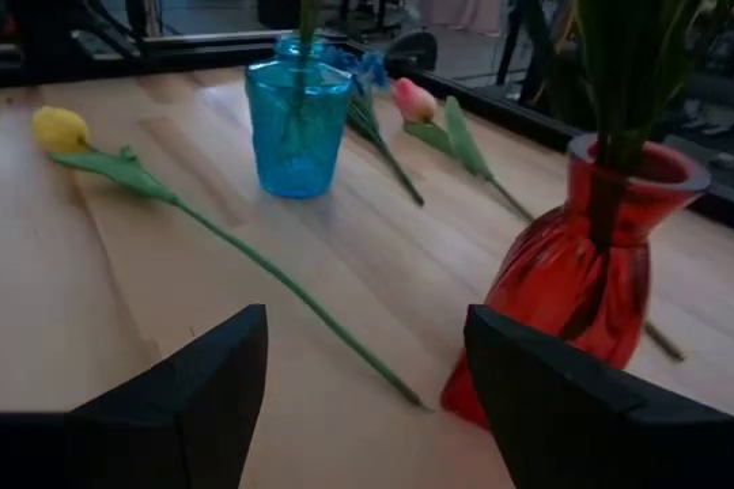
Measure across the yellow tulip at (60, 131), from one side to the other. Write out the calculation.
True span ≈ 3.1 cm
Opposite edges: (60, 107), (60, 152)
Span in pixels = 152 - 107 = 45 px
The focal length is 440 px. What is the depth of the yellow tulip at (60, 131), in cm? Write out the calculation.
Depth = focal length * true span / span in pixels = 440 * 3.1 / 45 = 30.3 cm
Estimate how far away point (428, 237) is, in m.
0.280
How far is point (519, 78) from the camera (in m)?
3.129
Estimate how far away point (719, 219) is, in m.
0.324
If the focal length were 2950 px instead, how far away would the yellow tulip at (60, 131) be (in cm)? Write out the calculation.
Depth = focal length * true span / span in pixels = 2950 * 3.1 / 45 = 203.2 cm
